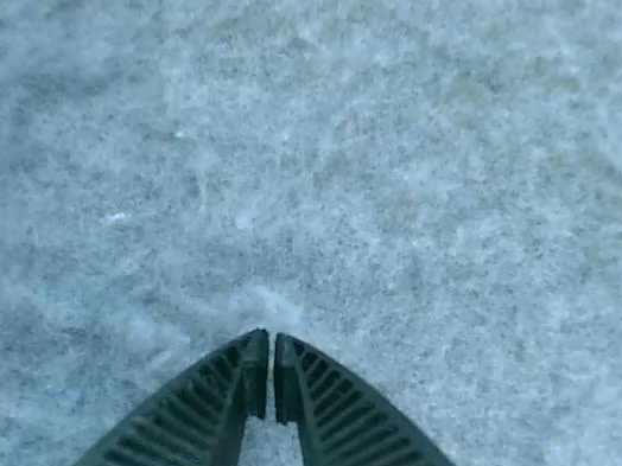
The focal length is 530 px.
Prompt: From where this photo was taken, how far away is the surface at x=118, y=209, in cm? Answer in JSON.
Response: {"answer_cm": 14.1}

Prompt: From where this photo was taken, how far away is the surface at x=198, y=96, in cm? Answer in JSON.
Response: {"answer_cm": 14.6}

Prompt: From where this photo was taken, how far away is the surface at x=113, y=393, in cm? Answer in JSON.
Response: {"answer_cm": 13.3}

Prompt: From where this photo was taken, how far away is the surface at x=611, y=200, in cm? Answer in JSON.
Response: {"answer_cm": 13.7}

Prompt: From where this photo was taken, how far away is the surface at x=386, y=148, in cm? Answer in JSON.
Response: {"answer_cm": 14.1}

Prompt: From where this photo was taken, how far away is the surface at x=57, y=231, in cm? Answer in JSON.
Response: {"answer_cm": 14.1}

